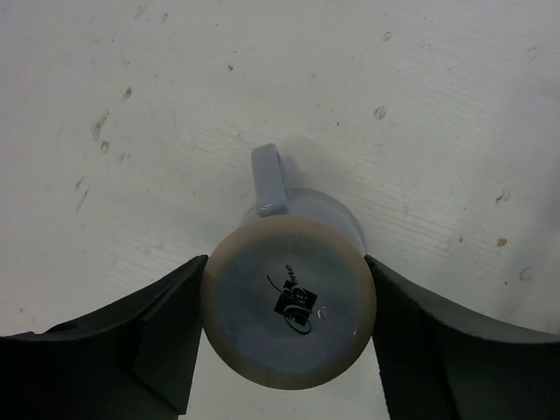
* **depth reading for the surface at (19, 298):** 24 cm
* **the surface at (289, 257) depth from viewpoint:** 12 cm
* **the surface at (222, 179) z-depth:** 22 cm
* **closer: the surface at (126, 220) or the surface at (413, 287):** the surface at (413, 287)
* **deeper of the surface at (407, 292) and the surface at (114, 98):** the surface at (114, 98)
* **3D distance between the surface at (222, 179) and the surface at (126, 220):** 7 cm
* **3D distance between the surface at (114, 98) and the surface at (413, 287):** 22 cm
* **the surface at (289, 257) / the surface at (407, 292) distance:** 4 cm
